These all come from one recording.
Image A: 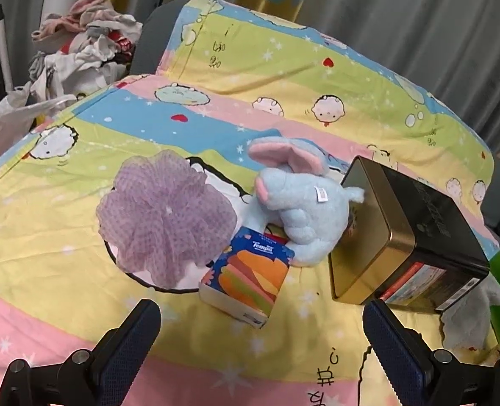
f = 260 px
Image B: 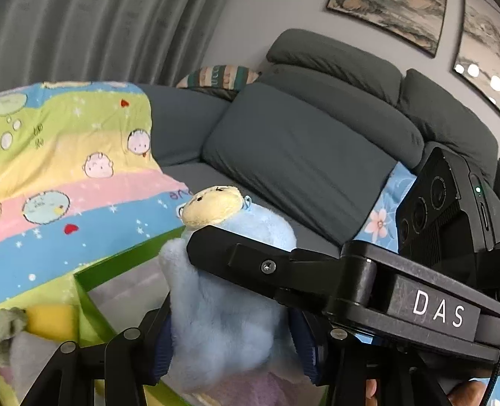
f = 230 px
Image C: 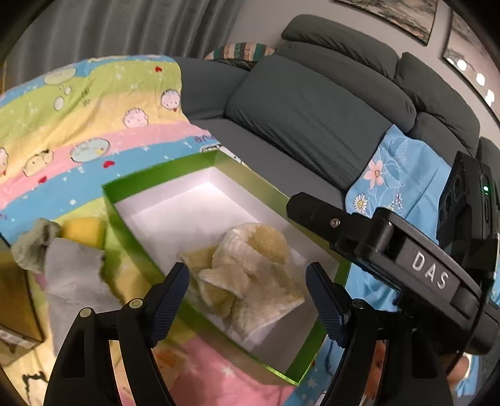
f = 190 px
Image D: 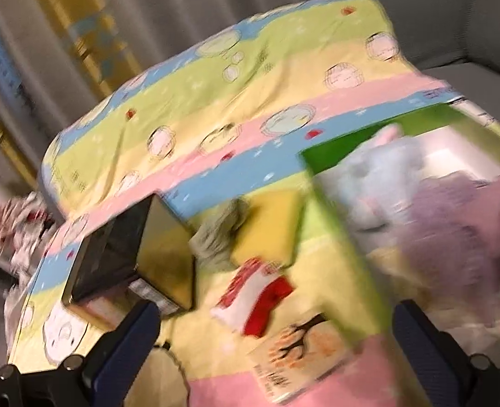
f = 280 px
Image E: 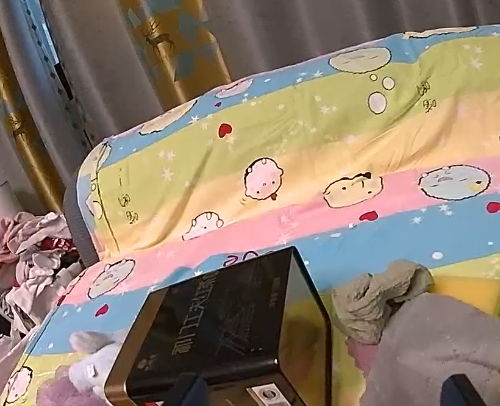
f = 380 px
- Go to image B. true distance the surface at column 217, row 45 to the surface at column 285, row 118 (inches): 33.1
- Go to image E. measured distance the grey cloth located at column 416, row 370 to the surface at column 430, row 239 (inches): 8.4
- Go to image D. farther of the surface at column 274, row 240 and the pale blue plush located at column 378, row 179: surface at column 274, row 240
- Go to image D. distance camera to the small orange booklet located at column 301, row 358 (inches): 7.1
